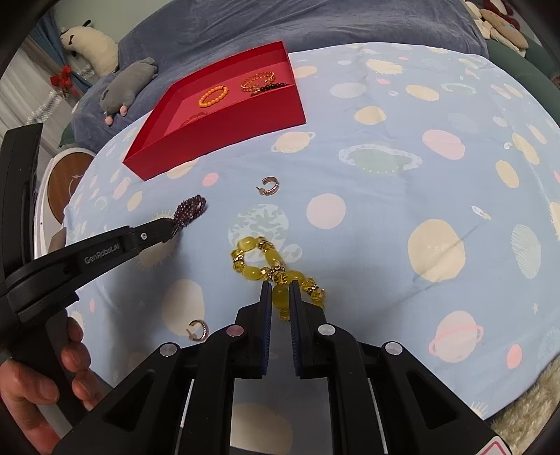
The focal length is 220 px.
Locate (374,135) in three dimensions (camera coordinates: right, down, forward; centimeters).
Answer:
(8.9, -9.5, 17.8)

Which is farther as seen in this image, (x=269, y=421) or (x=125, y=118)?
(x=125, y=118)

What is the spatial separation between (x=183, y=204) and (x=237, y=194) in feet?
0.189

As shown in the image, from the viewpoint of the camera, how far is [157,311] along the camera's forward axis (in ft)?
0.548

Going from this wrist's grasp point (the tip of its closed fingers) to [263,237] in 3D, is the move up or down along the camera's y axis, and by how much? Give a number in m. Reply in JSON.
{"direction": "up", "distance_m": 0.035}

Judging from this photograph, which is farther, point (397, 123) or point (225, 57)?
point (225, 57)

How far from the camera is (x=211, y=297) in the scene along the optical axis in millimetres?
158

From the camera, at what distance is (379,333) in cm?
11.3

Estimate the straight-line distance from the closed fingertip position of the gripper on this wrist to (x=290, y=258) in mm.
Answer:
32

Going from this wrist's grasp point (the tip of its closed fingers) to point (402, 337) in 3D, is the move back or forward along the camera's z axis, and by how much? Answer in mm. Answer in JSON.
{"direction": "back", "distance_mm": 22}

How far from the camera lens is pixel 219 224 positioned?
185 mm

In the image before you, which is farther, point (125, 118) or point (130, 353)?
point (125, 118)

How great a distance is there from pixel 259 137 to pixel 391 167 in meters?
0.141

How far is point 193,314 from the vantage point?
15.6 centimetres

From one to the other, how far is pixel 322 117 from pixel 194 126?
13.9cm

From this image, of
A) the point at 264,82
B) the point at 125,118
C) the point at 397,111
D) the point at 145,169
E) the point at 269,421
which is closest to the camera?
the point at 269,421

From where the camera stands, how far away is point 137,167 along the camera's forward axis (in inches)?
9.36

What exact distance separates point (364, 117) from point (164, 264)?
252 mm

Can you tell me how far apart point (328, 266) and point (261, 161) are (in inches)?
4.81

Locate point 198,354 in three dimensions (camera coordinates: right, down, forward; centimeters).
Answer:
(-2.8, 4.1, 6.3)

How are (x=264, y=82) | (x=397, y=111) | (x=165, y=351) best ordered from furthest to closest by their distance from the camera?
(x=264, y=82) > (x=397, y=111) > (x=165, y=351)

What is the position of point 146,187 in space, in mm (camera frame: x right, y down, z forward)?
(-188, -68, 258)

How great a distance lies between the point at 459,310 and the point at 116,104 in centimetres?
139.5

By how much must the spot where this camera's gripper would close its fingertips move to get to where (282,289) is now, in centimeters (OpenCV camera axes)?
(0.0, -0.3, 0.4)

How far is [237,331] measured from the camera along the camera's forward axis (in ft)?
0.253

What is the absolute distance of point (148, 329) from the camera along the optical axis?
6.38 inches

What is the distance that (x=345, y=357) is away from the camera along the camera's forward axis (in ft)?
0.203
